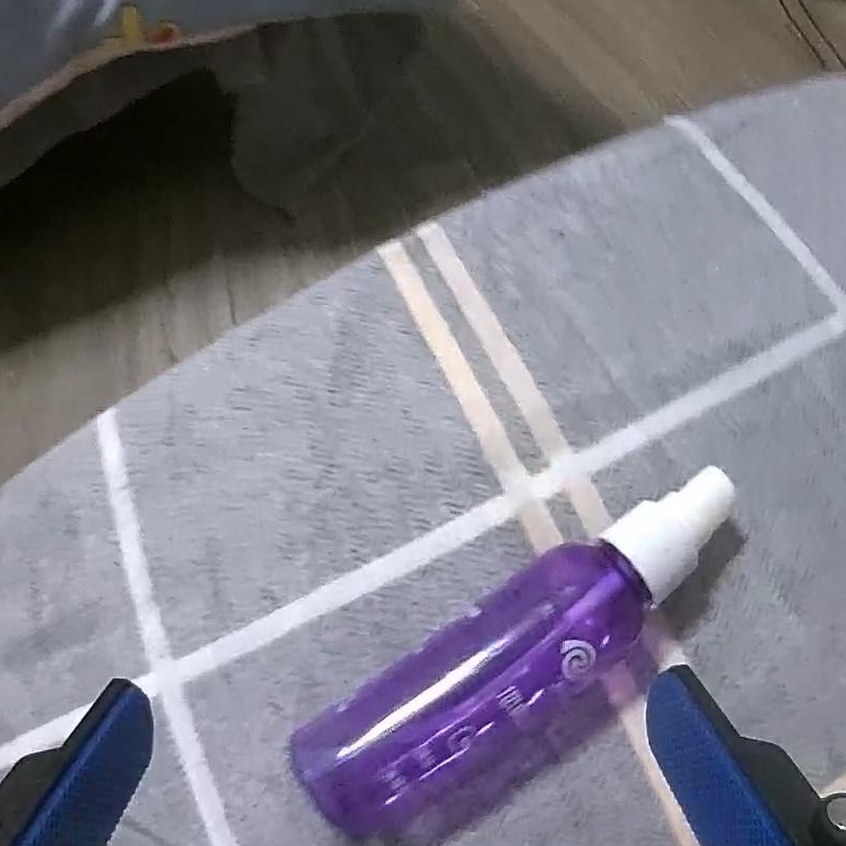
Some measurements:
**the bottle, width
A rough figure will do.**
About 3 centimeters.

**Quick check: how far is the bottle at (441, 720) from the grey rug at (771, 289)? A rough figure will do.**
About 17 centimeters.

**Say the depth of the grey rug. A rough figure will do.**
About 18 centimeters.

